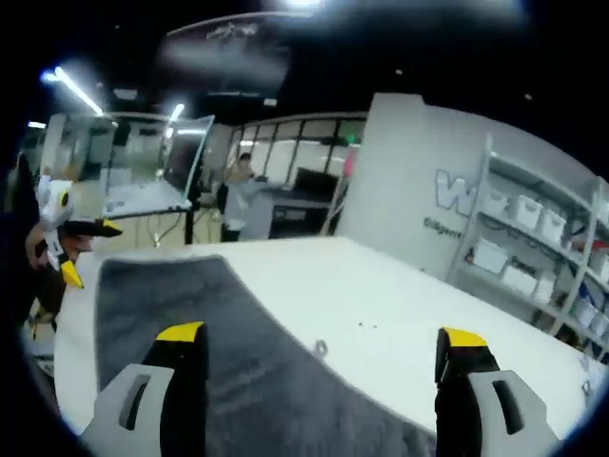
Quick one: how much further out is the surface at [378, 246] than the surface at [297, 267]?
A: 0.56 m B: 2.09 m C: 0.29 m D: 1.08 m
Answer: B
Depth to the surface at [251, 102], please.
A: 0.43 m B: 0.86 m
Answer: A
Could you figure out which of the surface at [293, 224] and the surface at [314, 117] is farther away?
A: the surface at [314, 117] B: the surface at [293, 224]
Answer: A
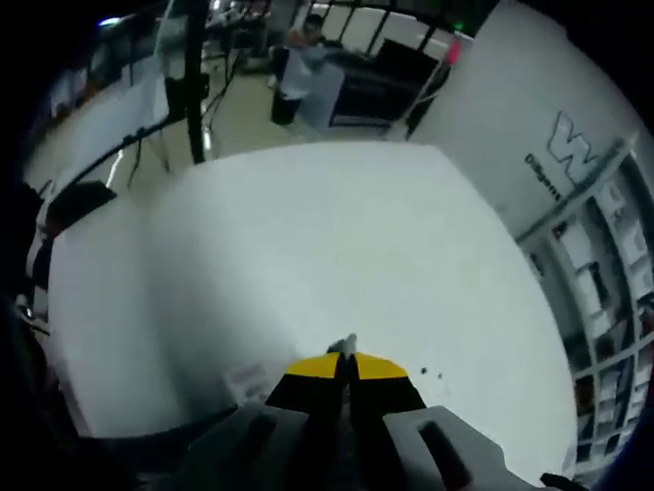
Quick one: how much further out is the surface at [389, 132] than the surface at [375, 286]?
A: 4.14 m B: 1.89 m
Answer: B
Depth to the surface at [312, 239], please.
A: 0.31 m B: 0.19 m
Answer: A
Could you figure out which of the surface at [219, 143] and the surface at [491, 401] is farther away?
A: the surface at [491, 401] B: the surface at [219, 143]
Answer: B
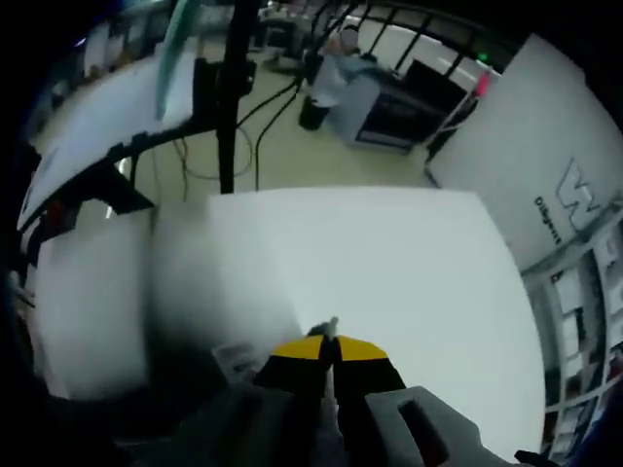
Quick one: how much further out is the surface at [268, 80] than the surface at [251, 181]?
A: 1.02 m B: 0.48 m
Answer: A
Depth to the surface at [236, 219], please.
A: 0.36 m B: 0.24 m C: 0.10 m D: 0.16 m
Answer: B
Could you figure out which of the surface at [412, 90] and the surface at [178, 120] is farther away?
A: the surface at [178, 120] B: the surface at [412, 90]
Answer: B
